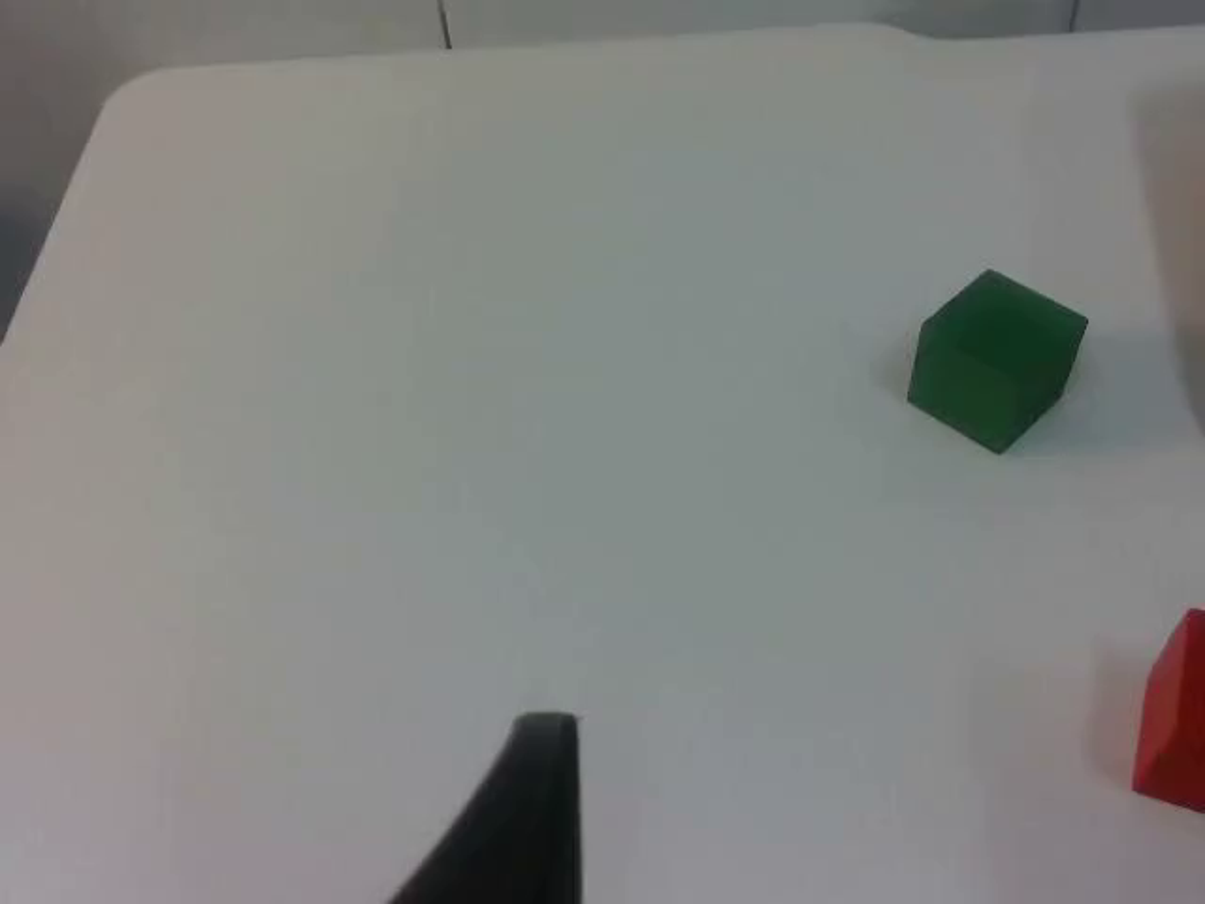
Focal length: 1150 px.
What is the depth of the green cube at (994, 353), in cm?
48.8
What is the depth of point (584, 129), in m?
0.69
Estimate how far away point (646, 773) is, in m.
0.42
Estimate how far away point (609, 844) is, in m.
0.41
